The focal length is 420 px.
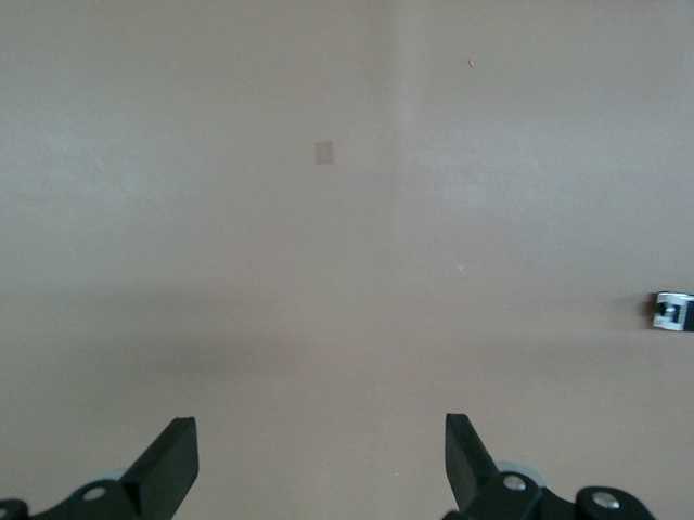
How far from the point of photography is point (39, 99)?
21.17 inches

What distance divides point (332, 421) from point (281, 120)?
0.424 m

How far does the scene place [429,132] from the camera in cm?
56.4

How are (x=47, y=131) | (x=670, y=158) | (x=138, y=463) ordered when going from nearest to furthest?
(x=138, y=463)
(x=47, y=131)
(x=670, y=158)

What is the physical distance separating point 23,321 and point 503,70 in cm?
73.3

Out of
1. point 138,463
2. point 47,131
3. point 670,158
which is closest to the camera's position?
point 138,463

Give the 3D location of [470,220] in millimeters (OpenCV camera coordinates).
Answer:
(165, -61, 579)

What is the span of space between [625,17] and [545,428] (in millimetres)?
582

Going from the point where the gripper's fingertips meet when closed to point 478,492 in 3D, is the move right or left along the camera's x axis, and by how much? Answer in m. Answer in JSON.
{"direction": "right", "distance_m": 0.045}

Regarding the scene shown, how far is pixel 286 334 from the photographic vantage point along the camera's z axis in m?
0.586

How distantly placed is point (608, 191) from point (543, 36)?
0.229m

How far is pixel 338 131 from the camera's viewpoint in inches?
22.01

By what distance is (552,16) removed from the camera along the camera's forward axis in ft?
1.819

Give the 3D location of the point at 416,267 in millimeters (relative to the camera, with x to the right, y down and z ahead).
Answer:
(92, 3, 583)

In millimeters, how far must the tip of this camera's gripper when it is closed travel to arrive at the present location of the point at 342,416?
465

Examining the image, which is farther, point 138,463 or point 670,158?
point 670,158

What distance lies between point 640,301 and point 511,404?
0.239 m

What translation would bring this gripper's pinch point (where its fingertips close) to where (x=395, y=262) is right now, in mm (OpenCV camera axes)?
(72, -65, 417)

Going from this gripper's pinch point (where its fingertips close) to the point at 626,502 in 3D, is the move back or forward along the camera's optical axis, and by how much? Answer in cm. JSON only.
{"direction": "back", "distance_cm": 7.2}

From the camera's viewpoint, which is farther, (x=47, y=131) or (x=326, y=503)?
(x=326, y=503)

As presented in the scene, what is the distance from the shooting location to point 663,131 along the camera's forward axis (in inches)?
22.73

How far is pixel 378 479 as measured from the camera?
615mm

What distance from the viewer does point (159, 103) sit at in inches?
21.45

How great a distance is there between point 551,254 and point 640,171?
0.551 ft

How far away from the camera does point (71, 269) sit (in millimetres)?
563

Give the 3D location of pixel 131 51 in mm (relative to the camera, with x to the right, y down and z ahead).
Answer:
(-282, -275, 536)
